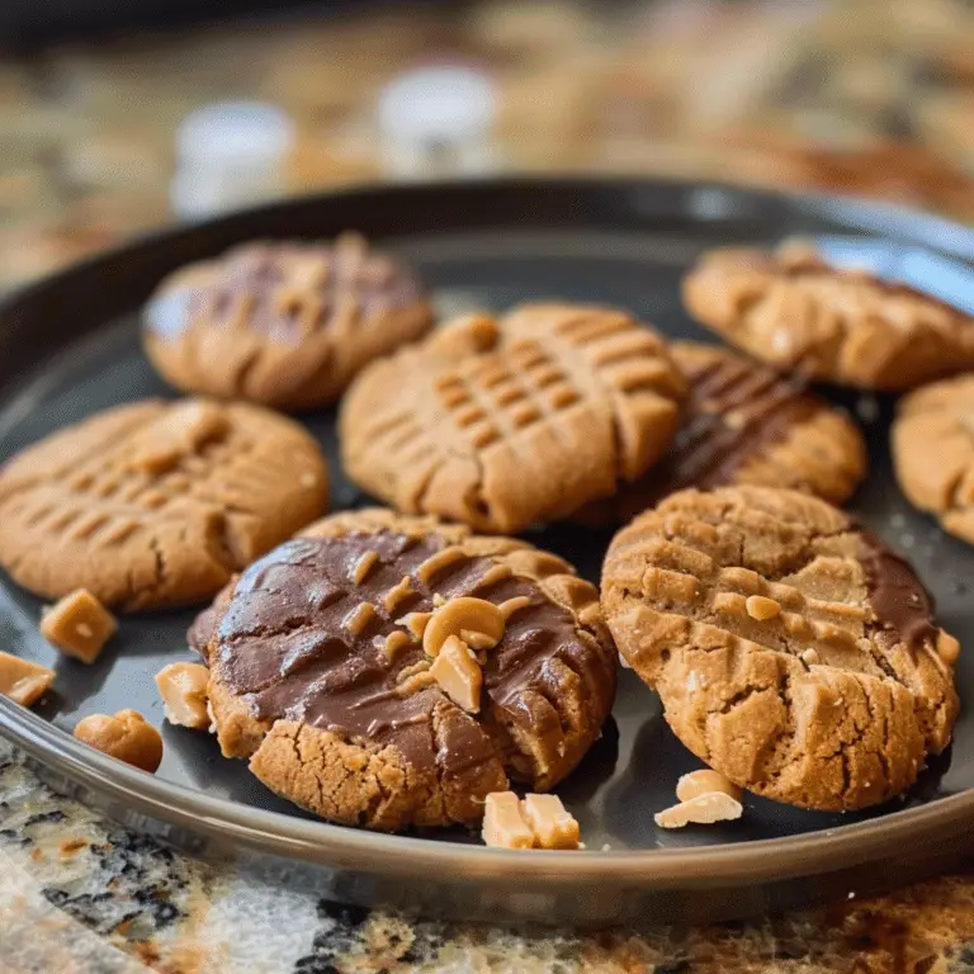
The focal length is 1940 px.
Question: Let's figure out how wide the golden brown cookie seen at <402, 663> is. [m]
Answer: approximately 0.064 m

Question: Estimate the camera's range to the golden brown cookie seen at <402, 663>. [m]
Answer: approximately 0.310 m

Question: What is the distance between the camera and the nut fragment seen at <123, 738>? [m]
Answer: approximately 0.314 m

